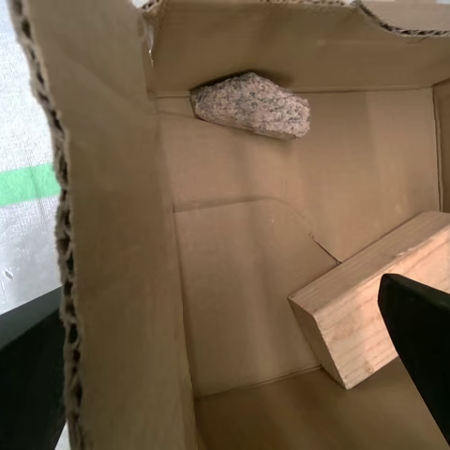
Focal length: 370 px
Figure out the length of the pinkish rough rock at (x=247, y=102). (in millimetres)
From one end to the other, the pinkish rough rock at (x=247, y=102) is roughly 67 mm.
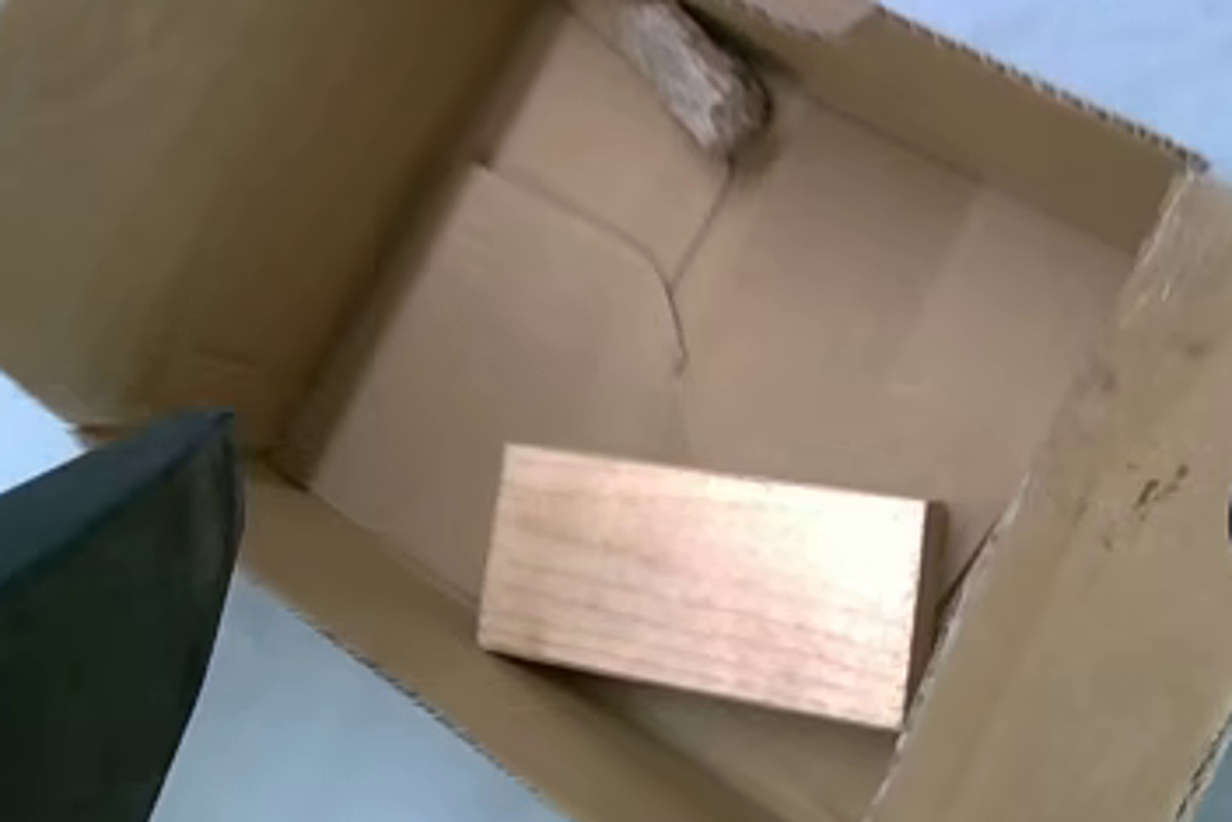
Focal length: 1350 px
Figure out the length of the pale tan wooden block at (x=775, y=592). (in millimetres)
From one end to the other, the pale tan wooden block at (x=775, y=592) is roughly 126 mm.
